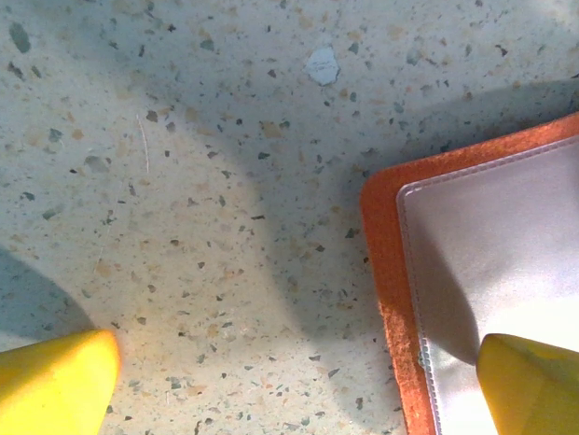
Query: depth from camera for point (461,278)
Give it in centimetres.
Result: About 9.6 cm.
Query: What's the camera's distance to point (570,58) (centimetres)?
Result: About 8.7 cm.
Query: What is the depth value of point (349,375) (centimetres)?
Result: About 10.5 cm.
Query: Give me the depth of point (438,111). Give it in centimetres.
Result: About 8.7 cm.
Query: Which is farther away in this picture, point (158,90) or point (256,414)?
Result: Point (256,414).
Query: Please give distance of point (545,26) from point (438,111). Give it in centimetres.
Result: About 3.1 cm.
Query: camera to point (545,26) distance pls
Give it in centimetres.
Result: About 8.4 cm.
